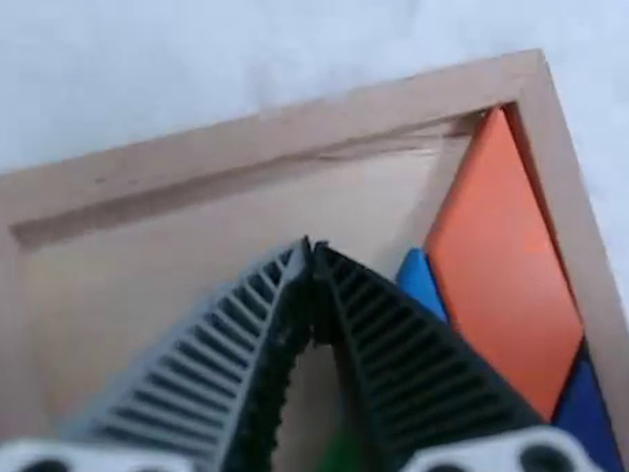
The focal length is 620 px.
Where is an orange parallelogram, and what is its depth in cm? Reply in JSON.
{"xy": [506, 260], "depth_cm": 12.3}
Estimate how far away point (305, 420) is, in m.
0.121
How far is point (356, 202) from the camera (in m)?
0.131
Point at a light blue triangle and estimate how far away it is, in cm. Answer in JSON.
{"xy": [419, 281], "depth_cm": 12.1}
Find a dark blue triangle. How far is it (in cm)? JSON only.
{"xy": [592, 415], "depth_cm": 12.0}
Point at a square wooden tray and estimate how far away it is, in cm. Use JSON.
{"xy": [252, 143], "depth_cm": 12.5}
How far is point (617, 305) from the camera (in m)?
0.126
